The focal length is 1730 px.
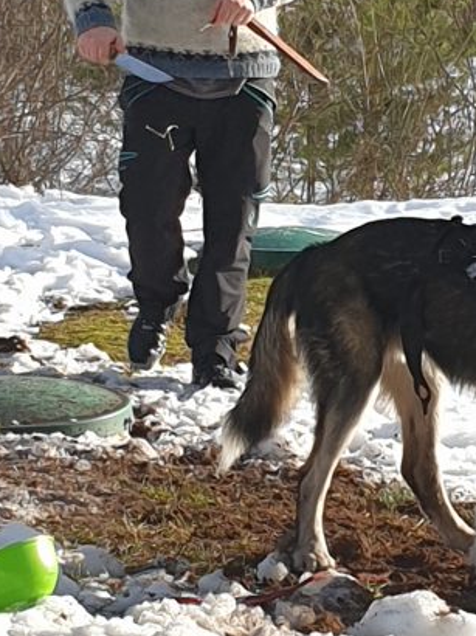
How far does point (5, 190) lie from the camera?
11327 millimetres

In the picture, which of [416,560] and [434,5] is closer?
[416,560]

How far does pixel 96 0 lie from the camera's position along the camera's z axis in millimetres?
6731

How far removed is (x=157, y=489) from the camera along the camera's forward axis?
568cm

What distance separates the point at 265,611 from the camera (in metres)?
4.62

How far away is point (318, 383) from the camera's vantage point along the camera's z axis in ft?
15.9

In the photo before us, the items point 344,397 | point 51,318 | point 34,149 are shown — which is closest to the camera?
point 344,397

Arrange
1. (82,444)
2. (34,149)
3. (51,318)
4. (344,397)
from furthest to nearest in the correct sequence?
(34,149), (51,318), (82,444), (344,397)

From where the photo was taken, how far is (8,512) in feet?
17.6

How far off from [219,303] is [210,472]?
1080mm

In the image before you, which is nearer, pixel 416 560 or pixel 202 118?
pixel 416 560

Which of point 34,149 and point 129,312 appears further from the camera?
point 34,149

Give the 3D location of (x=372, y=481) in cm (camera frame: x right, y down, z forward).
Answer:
(46, 55, 588)

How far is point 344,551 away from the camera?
16.8 ft

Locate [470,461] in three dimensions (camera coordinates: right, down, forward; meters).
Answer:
(0.83, 0.51, 6.20)

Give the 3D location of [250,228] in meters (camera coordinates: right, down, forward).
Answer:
(0.05, -0.35, 6.88)

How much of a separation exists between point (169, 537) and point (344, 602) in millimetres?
714

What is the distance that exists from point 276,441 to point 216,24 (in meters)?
1.55

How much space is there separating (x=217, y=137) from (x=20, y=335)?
4.90 feet

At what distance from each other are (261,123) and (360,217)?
13.6ft

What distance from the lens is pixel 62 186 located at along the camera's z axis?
15511mm

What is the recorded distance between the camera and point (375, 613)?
4394mm

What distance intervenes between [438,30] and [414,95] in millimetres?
630
